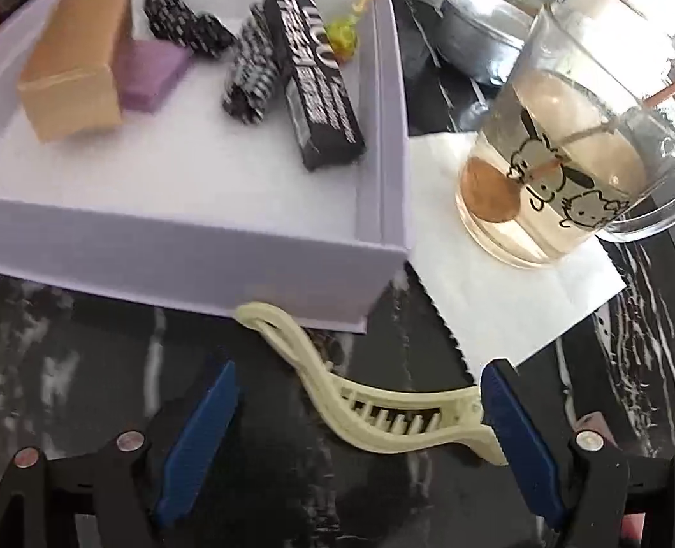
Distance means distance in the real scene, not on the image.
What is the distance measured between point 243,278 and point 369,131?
0.318 feet

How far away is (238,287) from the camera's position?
125mm

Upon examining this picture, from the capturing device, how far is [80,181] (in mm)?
154

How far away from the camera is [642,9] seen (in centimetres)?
16.4

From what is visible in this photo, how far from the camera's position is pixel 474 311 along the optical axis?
16.5cm

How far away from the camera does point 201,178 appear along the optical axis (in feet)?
0.551

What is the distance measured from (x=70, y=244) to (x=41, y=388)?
0.061m

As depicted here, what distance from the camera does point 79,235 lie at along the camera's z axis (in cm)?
10.1

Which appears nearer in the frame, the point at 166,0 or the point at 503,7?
the point at 166,0

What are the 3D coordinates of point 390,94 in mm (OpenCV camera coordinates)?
(22, -75, 151)

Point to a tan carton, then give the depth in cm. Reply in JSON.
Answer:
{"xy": [77, 61], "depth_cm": 11.9}

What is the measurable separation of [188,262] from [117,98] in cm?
9.5

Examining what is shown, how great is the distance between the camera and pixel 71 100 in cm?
12.6

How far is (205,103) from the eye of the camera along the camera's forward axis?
0.189 metres

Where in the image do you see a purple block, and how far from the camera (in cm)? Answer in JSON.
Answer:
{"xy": [153, 74], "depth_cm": 17.5}

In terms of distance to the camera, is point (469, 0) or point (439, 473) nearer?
point (439, 473)

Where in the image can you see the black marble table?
(7, 386)

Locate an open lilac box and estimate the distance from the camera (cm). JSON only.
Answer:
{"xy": [134, 233], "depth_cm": 9.9}

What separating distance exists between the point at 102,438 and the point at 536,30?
0.217 metres

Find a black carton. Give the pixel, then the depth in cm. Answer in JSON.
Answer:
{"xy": [313, 80], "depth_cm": 16.8}

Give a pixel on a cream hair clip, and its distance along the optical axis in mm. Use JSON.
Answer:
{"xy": [396, 418], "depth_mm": 138}

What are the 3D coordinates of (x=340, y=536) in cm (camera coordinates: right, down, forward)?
(0.0, 9.2, 11.5)

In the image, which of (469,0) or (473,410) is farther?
(469,0)
